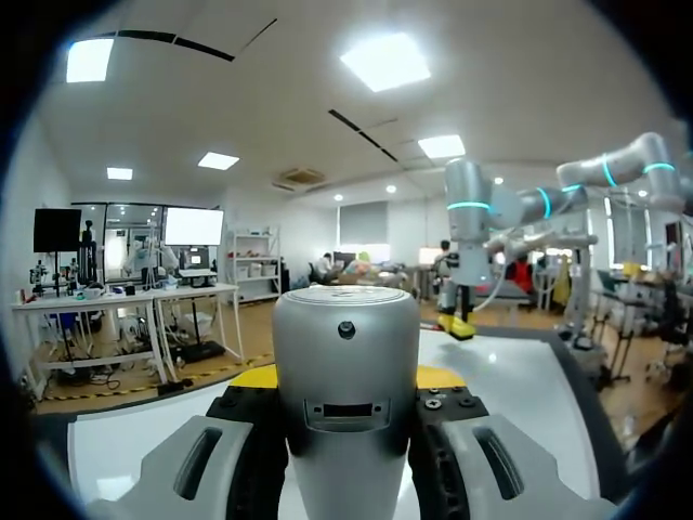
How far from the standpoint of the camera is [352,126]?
8.056ft

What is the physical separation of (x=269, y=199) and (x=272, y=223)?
0.59m

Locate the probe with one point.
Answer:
[347,400]

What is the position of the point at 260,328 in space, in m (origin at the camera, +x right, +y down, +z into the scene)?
(-1.298, 0.863, 3.001)

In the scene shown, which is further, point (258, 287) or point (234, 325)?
point (258, 287)

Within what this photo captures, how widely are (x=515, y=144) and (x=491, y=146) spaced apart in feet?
1.35

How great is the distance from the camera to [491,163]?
304.6cm

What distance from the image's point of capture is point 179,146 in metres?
2.28

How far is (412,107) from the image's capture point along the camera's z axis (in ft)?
6.65

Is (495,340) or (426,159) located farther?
(426,159)

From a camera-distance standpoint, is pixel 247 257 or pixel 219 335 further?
pixel 247 257

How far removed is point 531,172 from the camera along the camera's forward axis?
9.481ft

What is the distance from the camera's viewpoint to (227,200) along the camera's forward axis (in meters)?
4.34

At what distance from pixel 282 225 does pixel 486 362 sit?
18.085 feet

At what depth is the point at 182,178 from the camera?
337.0 cm

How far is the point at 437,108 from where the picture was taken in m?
1.97

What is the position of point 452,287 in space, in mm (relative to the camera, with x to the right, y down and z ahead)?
(230, 45, 492)

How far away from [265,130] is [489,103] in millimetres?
2711
